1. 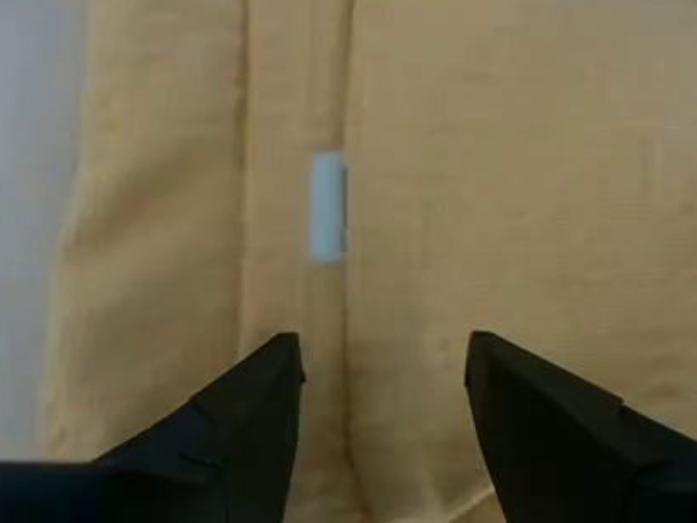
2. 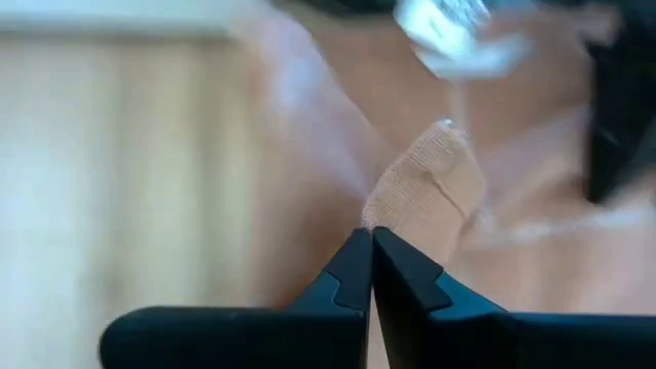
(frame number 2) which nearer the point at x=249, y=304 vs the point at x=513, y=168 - the point at x=249, y=304
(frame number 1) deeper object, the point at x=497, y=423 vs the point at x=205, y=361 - the point at x=205, y=361
